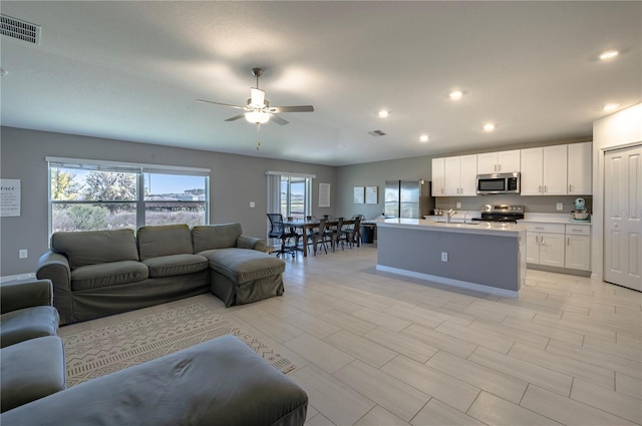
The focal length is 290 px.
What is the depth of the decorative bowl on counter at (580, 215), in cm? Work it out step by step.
Opposite edges: (570, 213), (590, 213)
True span ≈ 33.7 cm
Span in the image = 590 - 570 = 20 px
Distance = focal length · true span / span in the image = 290 · 33.7 / 20 = 488.6 cm
